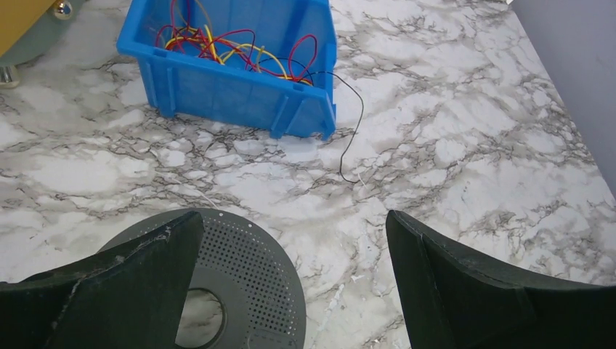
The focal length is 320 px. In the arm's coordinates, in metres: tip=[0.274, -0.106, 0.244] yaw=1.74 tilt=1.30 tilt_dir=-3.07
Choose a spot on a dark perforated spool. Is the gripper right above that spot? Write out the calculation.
Dark perforated spool: at (245, 270)
Spot straight below the gripper: (244, 266)
Error right in the picture ≈ 0.000 m
Error up in the picture ≈ -0.003 m
Picture right, in the arm's axes = (cos(yaw), sin(yaw)) = (cos(1.74), sin(1.74)) = (-0.168, 0.986)
Picture up, in the arm's axes = (-sin(yaw), cos(yaw)) = (-0.986, -0.168)
Move = error right × picture right + error up × picture up = 0.000 × (-0.168, 0.986) + (-0.003) × (-0.986, -0.168) = (0.003, 0.001) m
New position = tip + move = (0.274, -0.106) + (0.003, 0.001) = (0.277, -0.105) m
Length of the move = √(0.003² + 0.001²) = 0.003 m
Lined up (within 0.02 m)? 0.003 < 0.02, so yes
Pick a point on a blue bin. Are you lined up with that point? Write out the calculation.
Blue bin: at (225, 94)
Spot straight below the gripper: (244, 266)
Error right in the picture ≈ -0.037 m
Error up in the picture ≈ 0.182 m
Picture right, in the arm's axes = (cos(yaw), sin(yaw)) = (cos(1.74), sin(1.74)) = (-0.168, 0.986)
Picture up, in the arm's axes = (-sin(yaw), cos(yaw)) = (-0.986, -0.168)
Move = error right × picture right + error up × picture up = -0.037 × (-0.168, 0.986) + 0.182 × (-0.986, -0.168) = (-0.173, -0.067) m
New position = tip + move = (0.274, -0.106) + (-0.173, -0.067) = (0.101, -0.173) m
Length of the move = √((-0.173)² + (-0.067)²) = 0.186 m
Lined up (within 0.02 m)? 0.186 ≥ 0.02, so no
